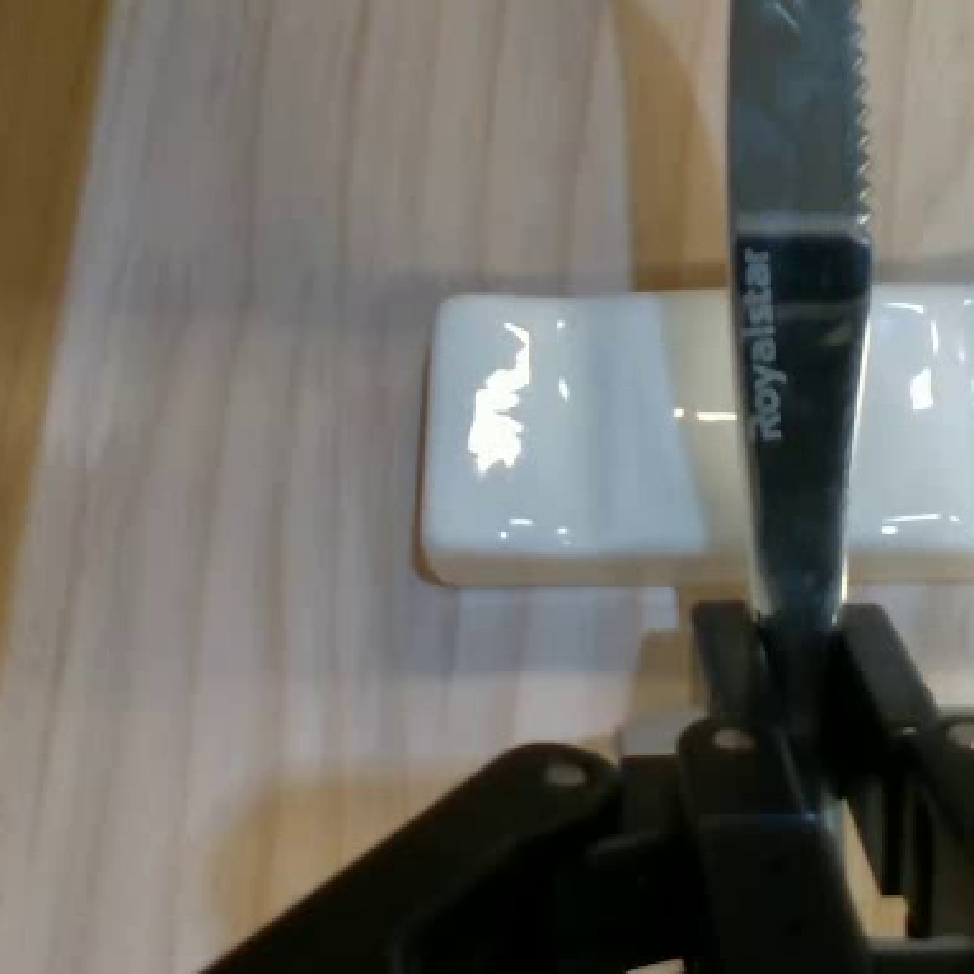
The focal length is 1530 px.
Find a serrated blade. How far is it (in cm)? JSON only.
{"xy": [802, 247], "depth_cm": 16.5}
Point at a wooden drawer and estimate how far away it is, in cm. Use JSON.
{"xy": [275, 82], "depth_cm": 26.6}
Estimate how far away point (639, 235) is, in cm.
25.4
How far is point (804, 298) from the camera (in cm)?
16.6
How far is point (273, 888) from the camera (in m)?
0.234
